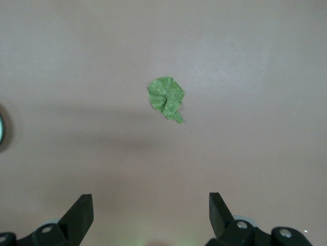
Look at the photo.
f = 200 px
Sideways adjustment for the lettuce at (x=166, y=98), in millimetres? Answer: right 19 millimetres
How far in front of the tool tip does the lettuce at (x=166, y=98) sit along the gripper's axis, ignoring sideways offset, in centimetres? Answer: ~43.5 centimetres
